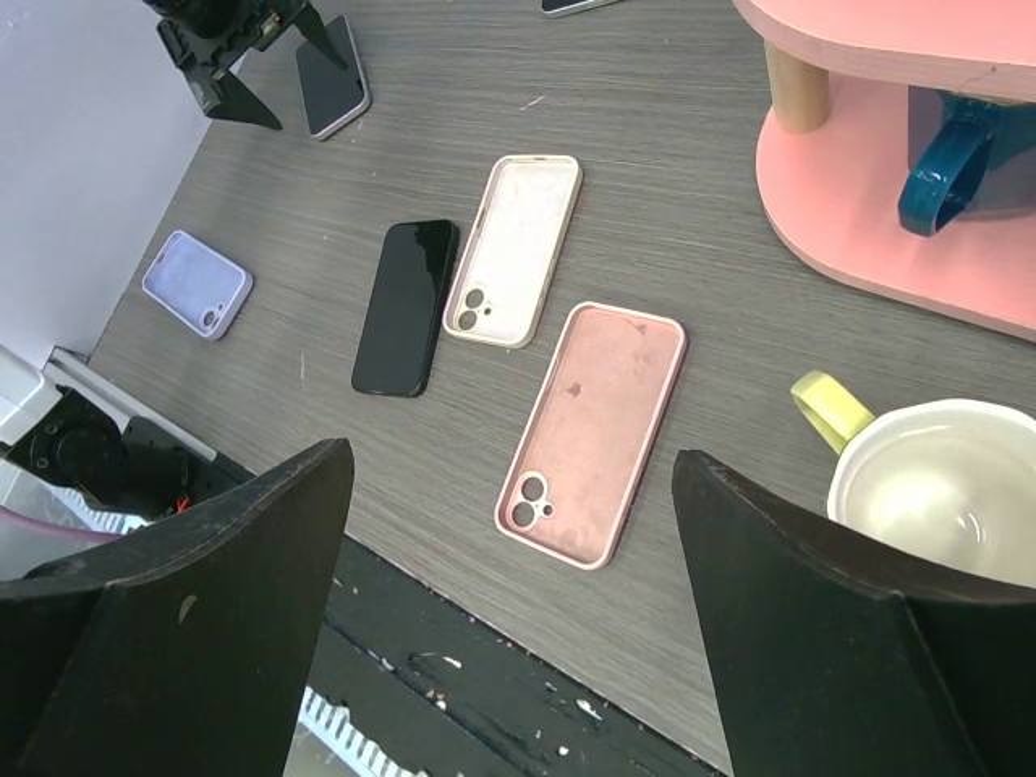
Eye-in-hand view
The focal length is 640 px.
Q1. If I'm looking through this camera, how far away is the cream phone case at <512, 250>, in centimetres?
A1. 48.1 centimetres

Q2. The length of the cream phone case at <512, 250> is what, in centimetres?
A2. 15.3 centimetres

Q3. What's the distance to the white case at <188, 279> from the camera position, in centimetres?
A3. 64.8 centimetres

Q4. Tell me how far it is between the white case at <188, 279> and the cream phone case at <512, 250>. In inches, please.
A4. 14.8 inches

